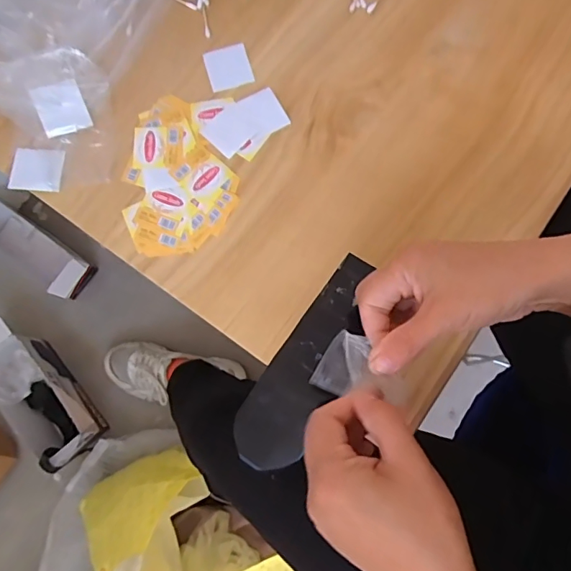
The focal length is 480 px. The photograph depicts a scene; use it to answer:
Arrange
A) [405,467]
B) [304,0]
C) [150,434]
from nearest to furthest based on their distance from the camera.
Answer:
[405,467], [304,0], [150,434]

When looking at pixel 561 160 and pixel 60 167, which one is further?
pixel 60 167

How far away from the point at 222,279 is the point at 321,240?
0.086 metres

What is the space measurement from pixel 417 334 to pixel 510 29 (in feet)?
1.096

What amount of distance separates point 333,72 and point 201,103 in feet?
0.400

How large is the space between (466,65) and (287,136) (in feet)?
0.579

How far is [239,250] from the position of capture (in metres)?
0.399

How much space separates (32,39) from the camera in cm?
44.9

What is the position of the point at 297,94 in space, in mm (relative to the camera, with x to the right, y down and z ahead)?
(11, -171, 432)

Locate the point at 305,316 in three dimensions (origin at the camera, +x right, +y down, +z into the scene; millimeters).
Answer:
(16, 25, 384)

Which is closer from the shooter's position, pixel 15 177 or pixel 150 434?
pixel 15 177

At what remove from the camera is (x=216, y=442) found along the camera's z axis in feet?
1.471

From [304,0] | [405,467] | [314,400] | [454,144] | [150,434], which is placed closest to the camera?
[405,467]

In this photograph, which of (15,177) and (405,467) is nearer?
(405,467)

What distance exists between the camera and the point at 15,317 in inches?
38.32

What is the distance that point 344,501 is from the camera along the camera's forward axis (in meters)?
0.243

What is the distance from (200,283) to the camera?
396 millimetres

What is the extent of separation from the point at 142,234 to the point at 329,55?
0.234 metres

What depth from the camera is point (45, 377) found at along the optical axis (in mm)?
850

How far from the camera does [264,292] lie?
15.30 inches

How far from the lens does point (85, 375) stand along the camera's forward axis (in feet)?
3.191

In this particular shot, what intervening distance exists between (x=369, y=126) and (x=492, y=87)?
4.60 inches

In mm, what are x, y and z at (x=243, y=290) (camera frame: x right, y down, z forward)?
(-33, 4, 390)
